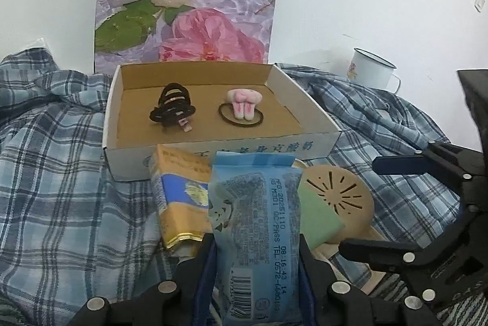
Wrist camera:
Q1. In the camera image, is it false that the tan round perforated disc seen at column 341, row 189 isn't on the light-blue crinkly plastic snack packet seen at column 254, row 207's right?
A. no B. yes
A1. B

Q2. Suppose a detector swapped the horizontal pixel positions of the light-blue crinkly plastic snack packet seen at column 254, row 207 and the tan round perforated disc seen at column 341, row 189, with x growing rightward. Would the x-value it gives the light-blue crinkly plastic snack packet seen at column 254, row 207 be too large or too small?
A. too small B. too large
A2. B

